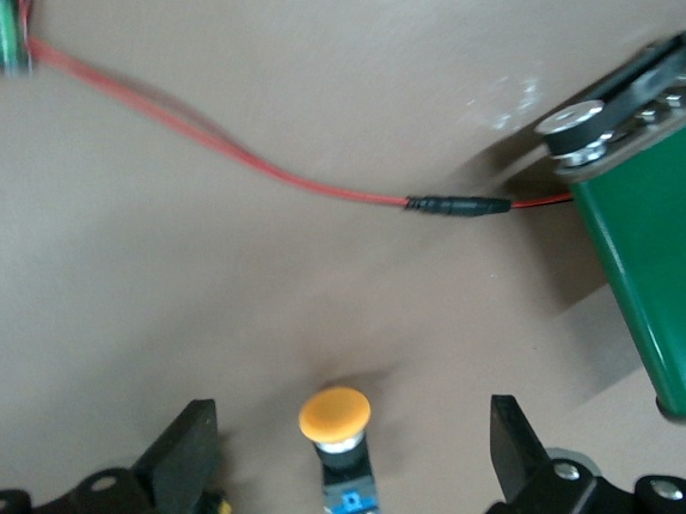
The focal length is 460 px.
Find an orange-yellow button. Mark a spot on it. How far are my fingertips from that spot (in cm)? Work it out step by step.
Where the fingertips would meet: pixel (357, 407), depth ~ 16.4 cm
Orange-yellow button: pixel (336, 415), depth ~ 24.9 cm
Forward = object depth - fingertip depth = 24.9 - 16.4 = 8.5 cm
Right of the fingertips ~ -1.6 cm
Down from the fingertips ~ 3.6 cm
Total distance = sqrt(forward**2 + right**2 + down**2) = sqrt(8.5**2 + (-1.6)**2 + 3.6**2) = 9.4 cm
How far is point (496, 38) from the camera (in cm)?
24.7
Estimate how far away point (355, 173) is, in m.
0.250
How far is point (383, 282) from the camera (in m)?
0.268
